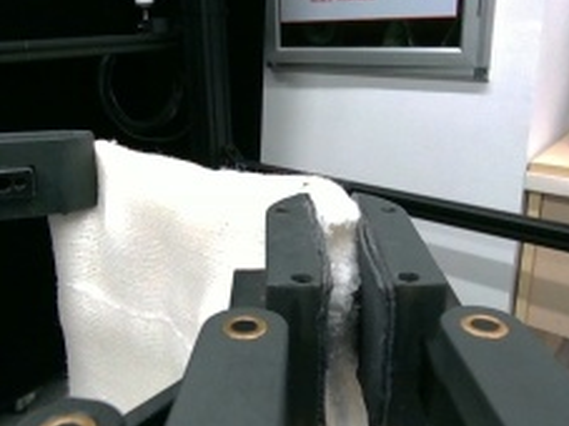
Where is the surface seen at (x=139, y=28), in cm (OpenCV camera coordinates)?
(-35.2, -44.6, 130.4)

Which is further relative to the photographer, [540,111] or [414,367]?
[540,111]

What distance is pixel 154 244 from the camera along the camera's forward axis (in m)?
0.165

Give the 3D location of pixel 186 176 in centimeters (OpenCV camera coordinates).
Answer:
(-2.9, -1.1, 16.3)

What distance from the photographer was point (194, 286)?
15.8 centimetres

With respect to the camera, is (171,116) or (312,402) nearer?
(312,402)

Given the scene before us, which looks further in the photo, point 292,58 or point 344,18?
point 292,58

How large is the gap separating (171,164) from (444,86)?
3.917 ft

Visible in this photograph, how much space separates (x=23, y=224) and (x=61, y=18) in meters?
0.531

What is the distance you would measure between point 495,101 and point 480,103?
3.4 centimetres

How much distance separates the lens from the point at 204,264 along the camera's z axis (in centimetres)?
15.3

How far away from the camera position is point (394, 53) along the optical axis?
4.231ft

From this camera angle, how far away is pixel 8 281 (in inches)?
54.69

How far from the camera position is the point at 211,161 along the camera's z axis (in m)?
1.373

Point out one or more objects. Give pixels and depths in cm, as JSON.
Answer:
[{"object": "towel", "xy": [166, 269], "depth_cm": 16.3}]

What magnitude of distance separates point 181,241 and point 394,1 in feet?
4.088

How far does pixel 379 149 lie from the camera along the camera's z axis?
1.413 m

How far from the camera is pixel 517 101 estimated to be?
3.825 ft
